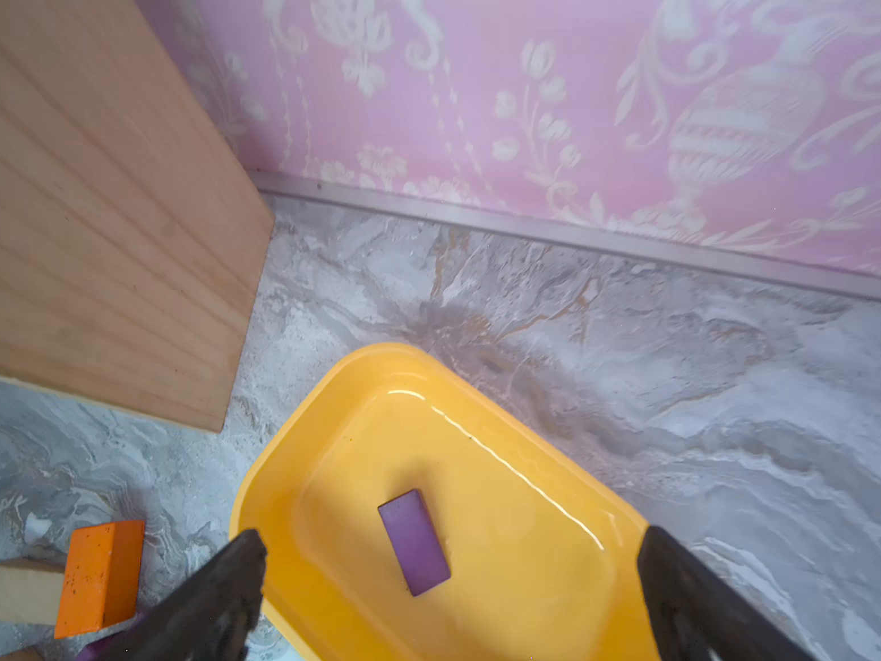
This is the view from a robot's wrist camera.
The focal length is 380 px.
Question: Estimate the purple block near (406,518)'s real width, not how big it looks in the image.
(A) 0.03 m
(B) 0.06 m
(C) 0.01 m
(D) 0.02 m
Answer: A

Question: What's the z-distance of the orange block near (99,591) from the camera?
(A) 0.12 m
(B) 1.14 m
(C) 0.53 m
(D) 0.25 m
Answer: D

